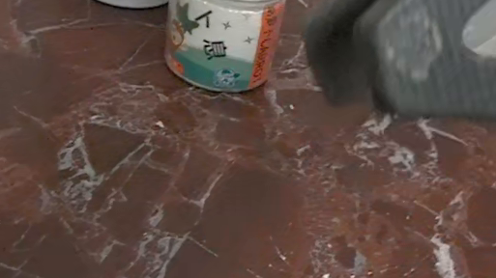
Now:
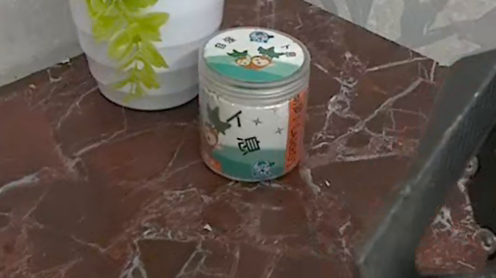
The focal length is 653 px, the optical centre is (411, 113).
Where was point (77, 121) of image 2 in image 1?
[38, 1]
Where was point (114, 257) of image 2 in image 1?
[56, 134]
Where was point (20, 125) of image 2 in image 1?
out of view
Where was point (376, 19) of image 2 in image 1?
out of view
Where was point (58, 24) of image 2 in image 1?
out of view
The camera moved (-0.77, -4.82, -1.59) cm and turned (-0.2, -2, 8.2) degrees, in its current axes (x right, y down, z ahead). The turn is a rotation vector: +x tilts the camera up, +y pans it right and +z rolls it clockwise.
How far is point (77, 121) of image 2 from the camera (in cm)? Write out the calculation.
In image 1: (38, 1)
Lens distortion: small, but non-square pixels can throw off triangulation
Depth by eye ≈ 54.0 cm
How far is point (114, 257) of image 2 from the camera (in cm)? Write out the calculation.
In image 1: (56, 134)
Lens distortion: small, but non-square pixels can throw off triangulation
Depth by eye ≈ 43.7 cm
